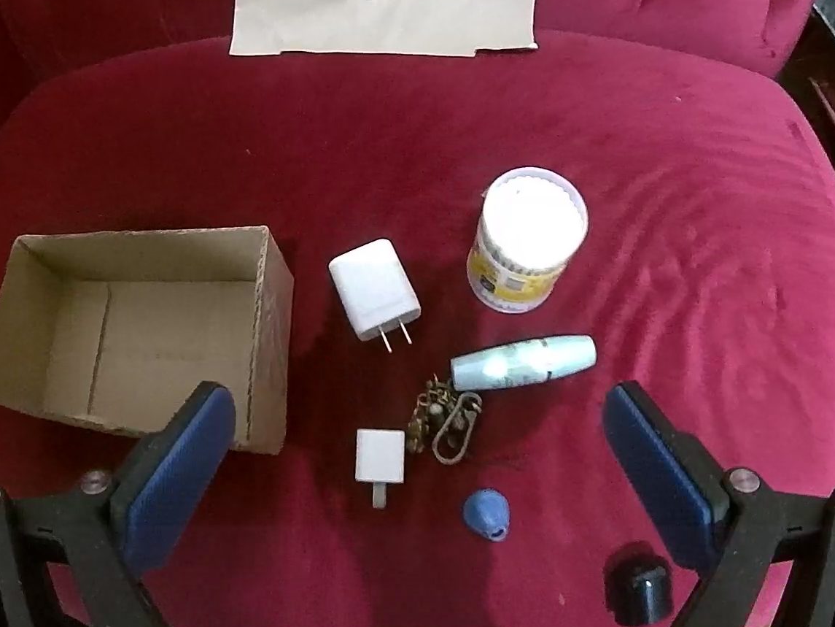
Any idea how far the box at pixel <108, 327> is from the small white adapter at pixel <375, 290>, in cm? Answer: 20.2 cm
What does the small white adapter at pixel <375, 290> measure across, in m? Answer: 0.041 m
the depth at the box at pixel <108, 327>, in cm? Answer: 26.4 cm
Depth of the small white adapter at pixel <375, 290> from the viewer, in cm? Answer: 26.2 cm
